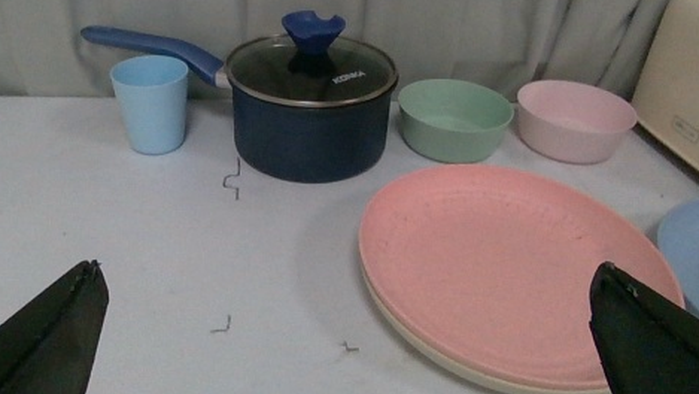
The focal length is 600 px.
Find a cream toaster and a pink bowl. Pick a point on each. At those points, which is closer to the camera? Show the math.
Cream toaster: at (696, 88), depth ≈ 58.7 cm
Pink bowl: at (577, 111), depth ≈ 67.3 cm
Depths: 58.7 < 67.3
Closer: cream toaster
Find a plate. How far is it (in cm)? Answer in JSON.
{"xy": [482, 255], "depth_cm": 47.3}
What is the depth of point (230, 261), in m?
0.47
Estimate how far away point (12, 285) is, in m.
0.45
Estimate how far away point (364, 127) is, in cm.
55.2
